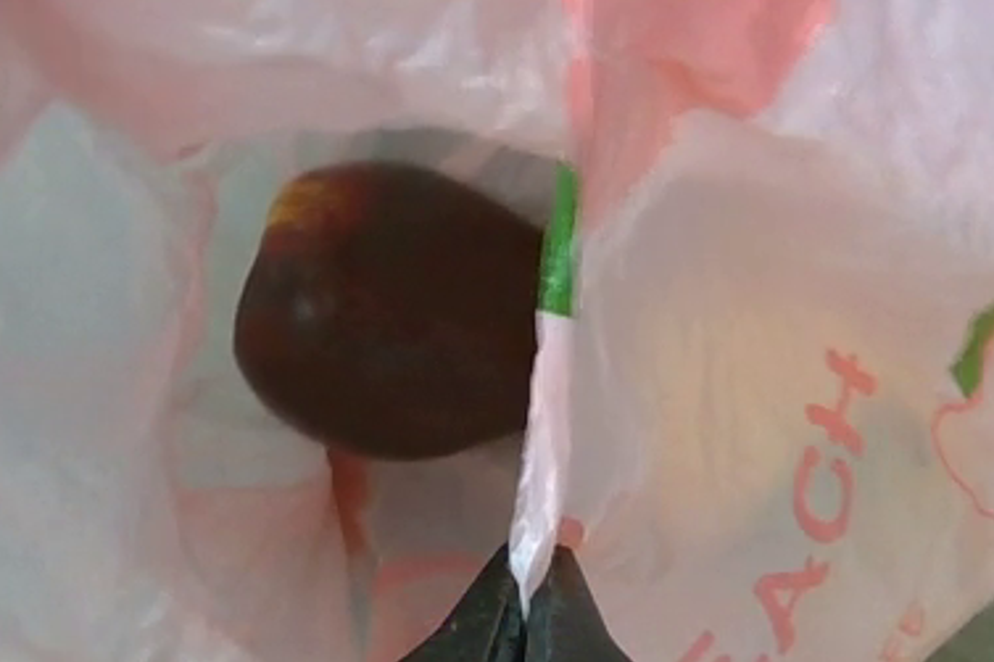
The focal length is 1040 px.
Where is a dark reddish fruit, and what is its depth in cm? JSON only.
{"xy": [396, 312], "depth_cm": 24.2}
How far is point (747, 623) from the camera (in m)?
0.18
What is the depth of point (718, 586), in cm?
17.5
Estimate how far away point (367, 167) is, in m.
0.26
